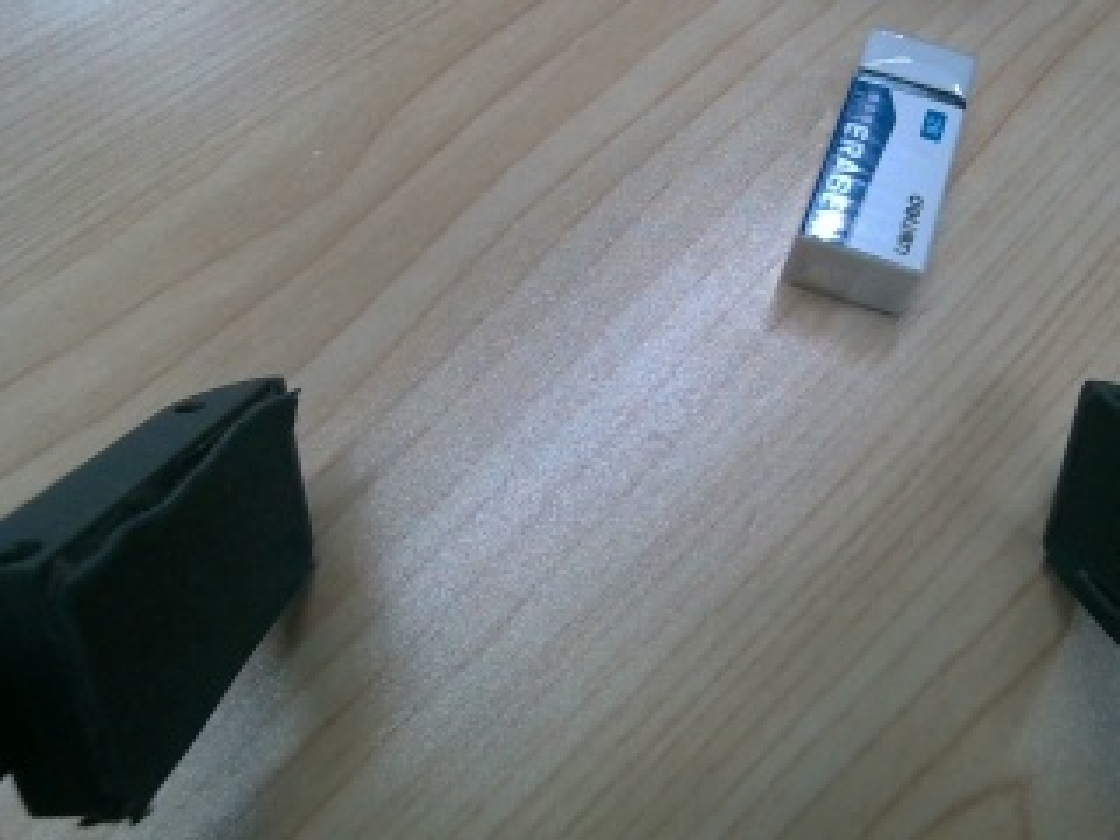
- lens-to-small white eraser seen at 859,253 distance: 4in.
